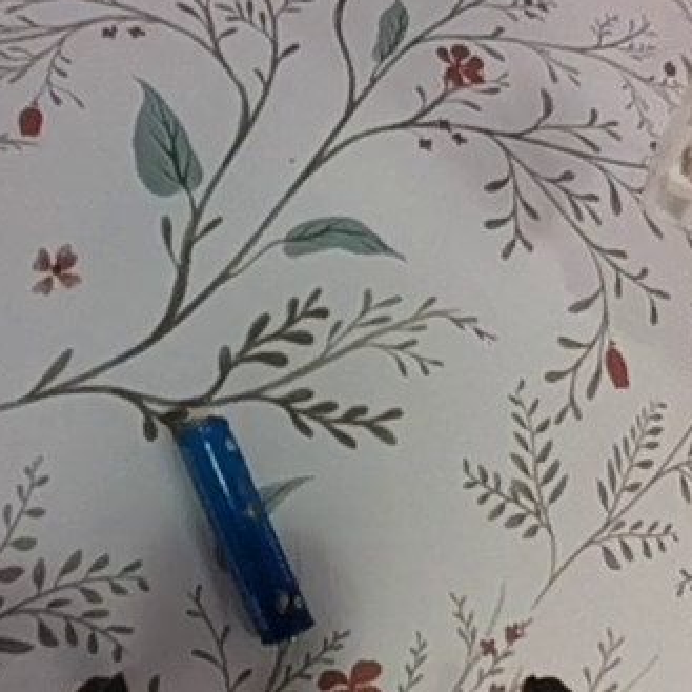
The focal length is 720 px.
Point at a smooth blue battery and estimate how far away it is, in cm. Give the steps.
Position in the image: (217, 470)
Edges: (195, 419), (289, 637)
Size in the image = √((289 − 195)² + (637 − 419)²) = 237 px
Physical size ≈ 4.3 cm
Depth = focal length × physical size ÷ size in the image = 720 × 4.3 ÷ 237 = 13.1 cm
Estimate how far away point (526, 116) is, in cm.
19.1
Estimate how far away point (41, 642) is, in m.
0.12
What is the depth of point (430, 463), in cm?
14.8
